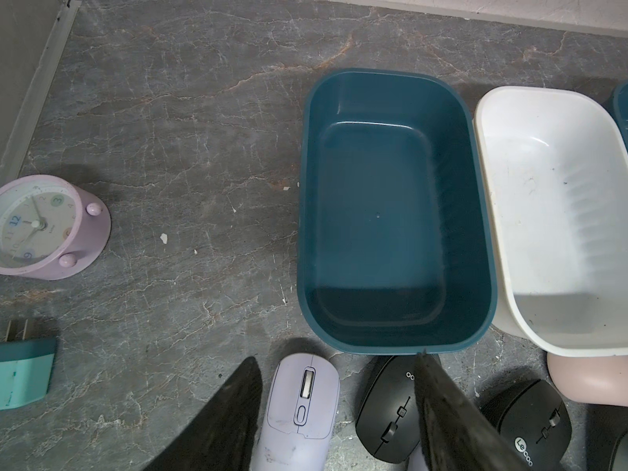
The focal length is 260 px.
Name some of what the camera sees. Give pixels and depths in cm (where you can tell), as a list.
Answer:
- round pink alarm clock [40,229]: 25.6 cm
- lilac mouse [300,407]: 21.5 cm
- black mouse [386,407]: 22.1 cm
- teal plug [9,375]

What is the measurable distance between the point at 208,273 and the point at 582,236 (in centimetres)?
40.8

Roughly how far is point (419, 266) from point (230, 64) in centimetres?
31.8

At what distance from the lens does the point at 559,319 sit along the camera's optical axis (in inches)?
10.12

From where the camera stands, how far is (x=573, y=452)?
0.24 metres

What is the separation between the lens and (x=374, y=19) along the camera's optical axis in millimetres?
354

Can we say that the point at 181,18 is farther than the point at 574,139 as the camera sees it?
Yes

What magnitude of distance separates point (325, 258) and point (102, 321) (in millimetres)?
210

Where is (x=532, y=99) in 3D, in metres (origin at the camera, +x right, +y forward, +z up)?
(0.240, 0.262, 0.140)

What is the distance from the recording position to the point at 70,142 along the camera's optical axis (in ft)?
1.00

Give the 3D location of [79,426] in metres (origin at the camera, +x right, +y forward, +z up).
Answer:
(-0.193, 0.244, -0.147)

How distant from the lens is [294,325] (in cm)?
26.1

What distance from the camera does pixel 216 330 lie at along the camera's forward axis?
261 mm

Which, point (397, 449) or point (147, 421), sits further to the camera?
point (147, 421)

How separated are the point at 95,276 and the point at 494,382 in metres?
0.40

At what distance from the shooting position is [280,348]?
25.7 centimetres

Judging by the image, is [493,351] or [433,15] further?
[433,15]

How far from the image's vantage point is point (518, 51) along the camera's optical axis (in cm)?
34.9
